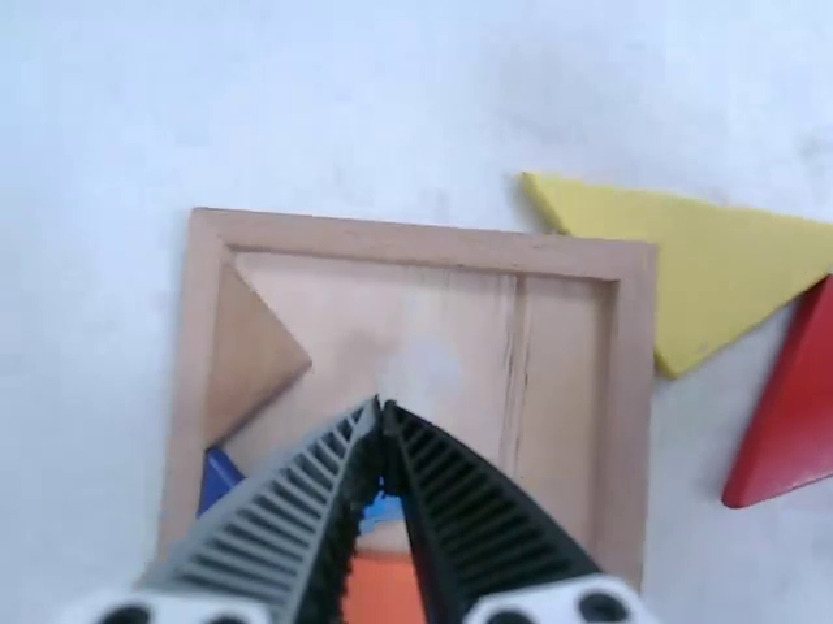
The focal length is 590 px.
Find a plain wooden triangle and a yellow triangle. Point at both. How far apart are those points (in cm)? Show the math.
Plain wooden triangle: at (258, 358), depth: about 16.8 cm
Yellow triangle: at (733, 263), depth: about 16.4 cm
Offset in the image plane: about 13.6 cm
Depth offset = 16.8 - 16.4 = 0.4 cm
Distance = sqrt(offset in the image plane^2 + depth offset^2) = sqrt(13.6^2 + 0.4^2) = 13.6 cm
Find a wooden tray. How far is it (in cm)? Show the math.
Pixel: (513, 338)
Opposite edges: (177, 380), (648, 414)
Apparent size = sqrt((648 - 177)^2 + (414 - 380)^2) = 472 px
Actual size: about 13.2 cm
Distance from the camera = focal length * actual size / apparent size = 590 * 13.2 / 472 = 16.5 cm
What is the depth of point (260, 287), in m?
0.170
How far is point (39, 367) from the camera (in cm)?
17.2
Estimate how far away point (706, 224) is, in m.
0.166
